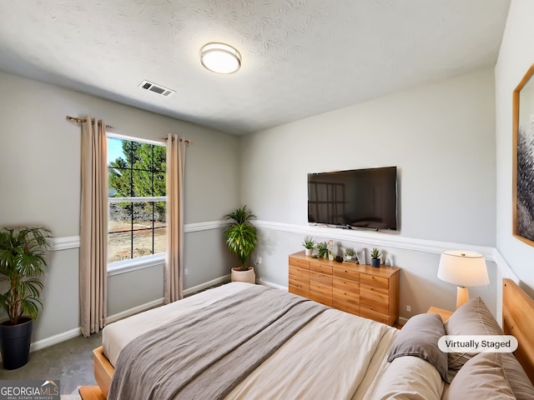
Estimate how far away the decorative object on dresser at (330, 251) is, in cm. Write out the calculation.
Edge pixels: (330, 239), (330, 260)
Actual span ≈ 28.6 cm
Span in the image = 260 - 239 = 21 px
Focal length ≈ 230 px
Depth = focal length * actual span / span in the image = 230 * 28.6 / 21 = 313.2 cm
